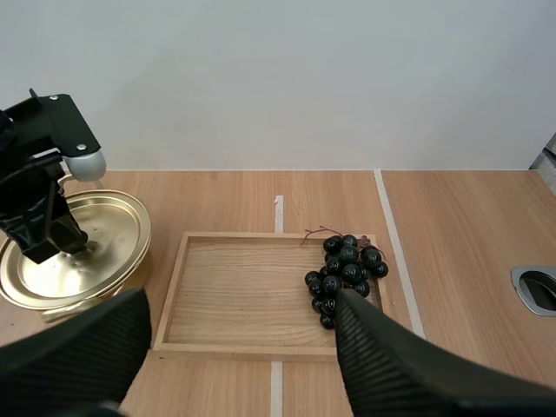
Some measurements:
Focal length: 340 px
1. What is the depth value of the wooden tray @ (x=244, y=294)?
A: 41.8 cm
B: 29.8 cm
A
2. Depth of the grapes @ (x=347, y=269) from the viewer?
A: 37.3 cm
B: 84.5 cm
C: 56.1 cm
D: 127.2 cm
A
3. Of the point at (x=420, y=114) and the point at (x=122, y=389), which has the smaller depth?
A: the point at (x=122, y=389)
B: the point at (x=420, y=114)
A
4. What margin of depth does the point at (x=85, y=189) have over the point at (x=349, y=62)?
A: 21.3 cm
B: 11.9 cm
B
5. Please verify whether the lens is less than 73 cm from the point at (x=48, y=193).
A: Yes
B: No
A
